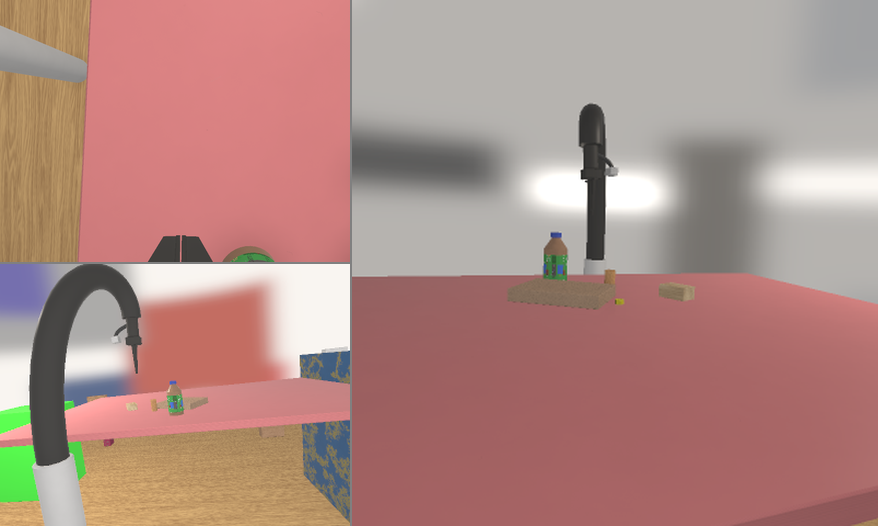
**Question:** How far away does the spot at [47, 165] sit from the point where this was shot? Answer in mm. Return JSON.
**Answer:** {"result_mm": 1209}

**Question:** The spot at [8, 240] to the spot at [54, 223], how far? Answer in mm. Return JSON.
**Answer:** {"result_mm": 192}

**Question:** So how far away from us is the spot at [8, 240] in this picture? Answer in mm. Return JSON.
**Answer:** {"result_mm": 1241}

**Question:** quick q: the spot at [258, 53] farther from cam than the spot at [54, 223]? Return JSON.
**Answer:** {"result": false}

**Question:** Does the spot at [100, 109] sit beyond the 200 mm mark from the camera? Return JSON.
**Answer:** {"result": true}

